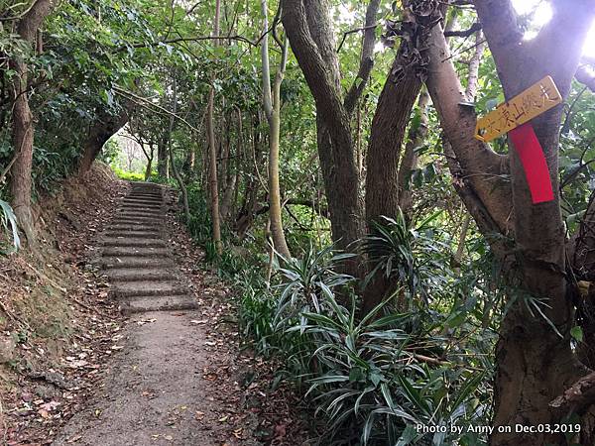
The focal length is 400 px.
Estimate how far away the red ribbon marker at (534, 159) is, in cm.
125.4
